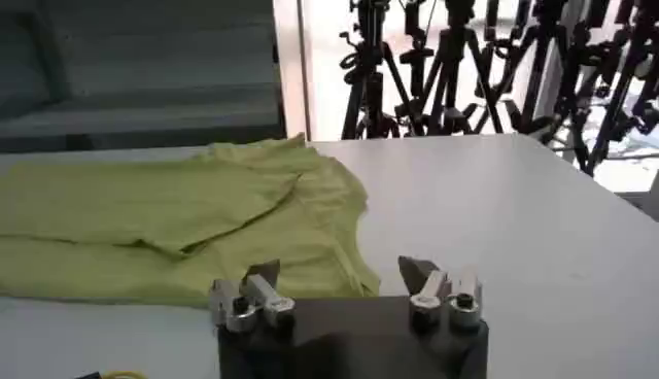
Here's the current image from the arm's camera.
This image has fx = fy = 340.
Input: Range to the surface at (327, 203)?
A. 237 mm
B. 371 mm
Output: B. 371 mm
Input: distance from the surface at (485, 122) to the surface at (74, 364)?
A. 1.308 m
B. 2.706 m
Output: A. 1.308 m
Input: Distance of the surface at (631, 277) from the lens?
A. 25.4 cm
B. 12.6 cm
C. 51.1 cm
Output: A. 25.4 cm
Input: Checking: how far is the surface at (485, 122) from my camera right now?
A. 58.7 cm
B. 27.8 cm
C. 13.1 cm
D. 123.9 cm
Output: D. 123.9 cm
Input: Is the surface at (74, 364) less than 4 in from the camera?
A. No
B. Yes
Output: A. No
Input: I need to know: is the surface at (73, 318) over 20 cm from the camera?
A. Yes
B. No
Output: A. Yes
